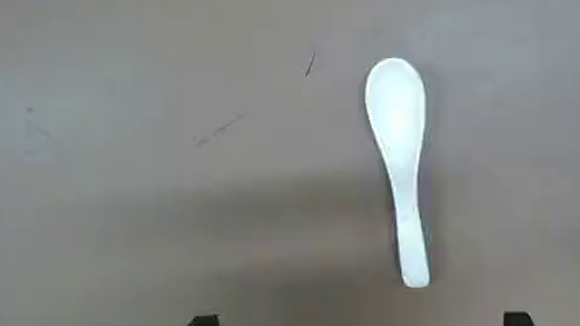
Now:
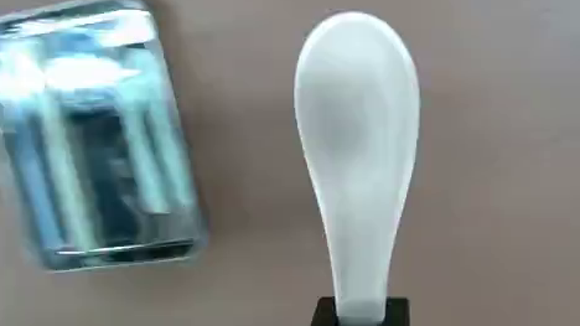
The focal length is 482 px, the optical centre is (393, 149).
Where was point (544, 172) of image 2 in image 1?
[191, 178]
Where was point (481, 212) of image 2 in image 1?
[110, 237]
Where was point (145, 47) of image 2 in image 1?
out of view
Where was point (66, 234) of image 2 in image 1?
out of view
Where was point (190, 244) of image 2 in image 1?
out of view
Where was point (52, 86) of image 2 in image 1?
out of view
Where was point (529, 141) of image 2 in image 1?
[168, 135]
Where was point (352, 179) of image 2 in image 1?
moved
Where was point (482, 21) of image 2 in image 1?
out of view
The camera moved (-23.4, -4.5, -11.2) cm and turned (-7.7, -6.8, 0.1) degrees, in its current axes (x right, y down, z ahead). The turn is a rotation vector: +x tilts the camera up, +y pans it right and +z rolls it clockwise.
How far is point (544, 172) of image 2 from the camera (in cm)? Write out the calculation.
Same point in image 1: (191, 178)
Lens distortion: small
Without the rotation = (191, 178) rotated by (7.7, 6.8, -0.1) degrees = (255, 113)
Parallax in x = 255 - 544 = -289 px
Pixels from centre = 255 - 393 = -138 px
Depth = (focal length * move right - pixels from centre * move ahead) / parallax = (482 * (-23.4) - (-138) * (-11.2)) / (-289) = (-11278.8 - 1545.6) / (-289) = -12824.4 / (-289) = 44.4 cm
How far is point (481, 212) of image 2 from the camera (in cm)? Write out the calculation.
Same point in image 1: (110, 237)
Lens distortion: small
Without the rotation = (110, 237) rotated by (7.7, 6.8, -0.1) degrees = (186, 168)
Parallax in x = 186 - 481 = -295 px
Pixels from centre = 186 - 393 = -207 px
Depth = (focal length * move right - pixels from centre * move ahead) / parallax = (482 * (-23.4) - (-207) * (-11.2)) / (-295) = (-11278.8 - 2318.4) / (-295) = -13597.2 / (-295) = 46.1 cm
